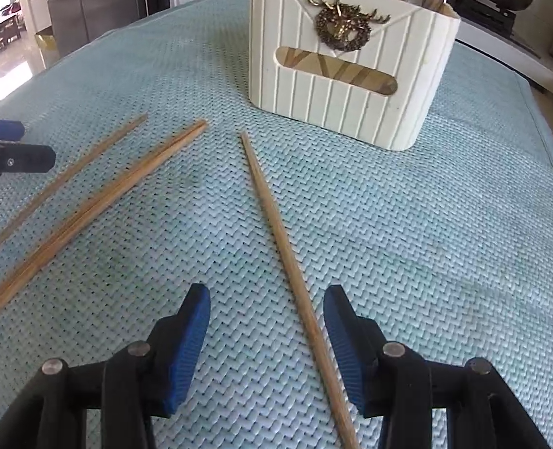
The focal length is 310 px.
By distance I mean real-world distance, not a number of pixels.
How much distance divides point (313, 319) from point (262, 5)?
0.698ft

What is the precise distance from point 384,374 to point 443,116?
0.320m

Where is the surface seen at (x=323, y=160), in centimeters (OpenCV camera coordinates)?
(3.5, -4.7, 22.0)

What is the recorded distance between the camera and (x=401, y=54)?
172mm

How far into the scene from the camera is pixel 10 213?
0.572ft

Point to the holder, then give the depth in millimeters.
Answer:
(349, 80), 207 millimeters

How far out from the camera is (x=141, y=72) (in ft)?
1.007

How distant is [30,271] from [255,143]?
190mm

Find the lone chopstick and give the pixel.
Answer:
[295, 284]

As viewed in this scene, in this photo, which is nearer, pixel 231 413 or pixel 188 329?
pixel 188 329

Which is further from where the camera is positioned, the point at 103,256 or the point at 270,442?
the point at 103,256

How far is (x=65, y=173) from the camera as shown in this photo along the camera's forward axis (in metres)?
0.204

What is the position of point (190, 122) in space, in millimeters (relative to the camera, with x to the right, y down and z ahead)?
(-76, -89, 249)

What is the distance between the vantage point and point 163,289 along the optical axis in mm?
157

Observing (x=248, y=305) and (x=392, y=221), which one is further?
(x=392, y=221)

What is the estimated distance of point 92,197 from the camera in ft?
0.629

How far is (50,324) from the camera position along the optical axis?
0.132 metres

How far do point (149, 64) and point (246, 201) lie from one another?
0.863ft

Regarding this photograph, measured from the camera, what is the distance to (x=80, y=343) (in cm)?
13.0
